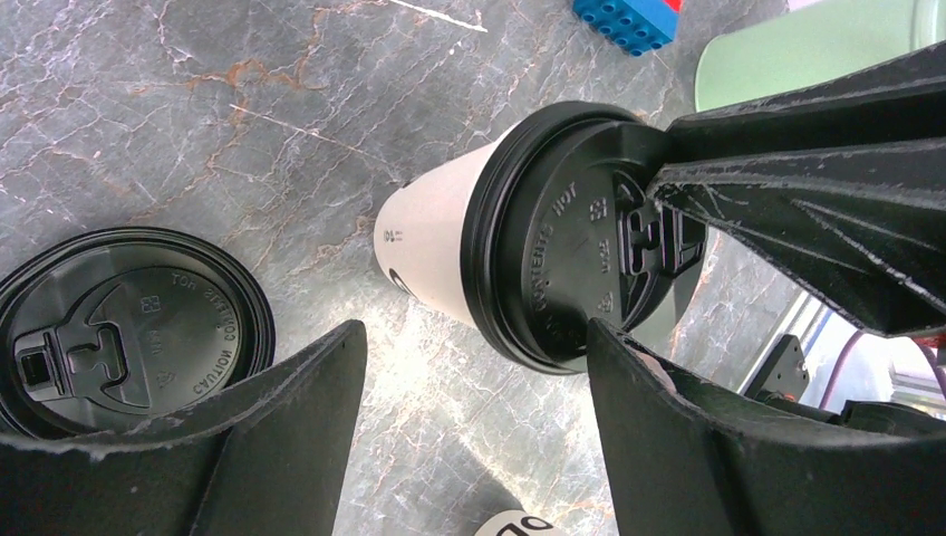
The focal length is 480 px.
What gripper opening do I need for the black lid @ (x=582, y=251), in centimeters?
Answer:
8.1 centimeters
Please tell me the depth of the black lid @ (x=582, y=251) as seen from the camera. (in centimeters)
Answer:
14.0 centimeters
